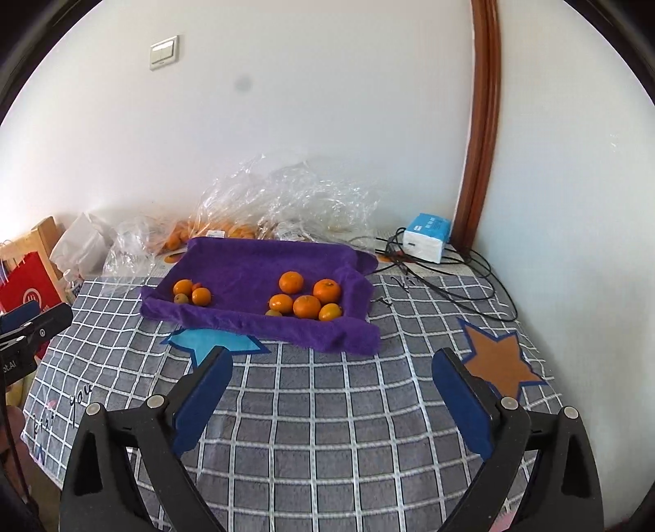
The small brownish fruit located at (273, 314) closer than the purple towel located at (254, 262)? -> Yes
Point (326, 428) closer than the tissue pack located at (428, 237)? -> Yes
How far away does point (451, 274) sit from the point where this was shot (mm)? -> Approx. 490 millimeters
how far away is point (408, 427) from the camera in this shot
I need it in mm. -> Approx. 235 millimeters
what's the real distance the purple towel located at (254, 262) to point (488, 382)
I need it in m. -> Approx. 0.463 meters
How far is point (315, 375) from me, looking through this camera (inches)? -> Approx. 11.8 inches
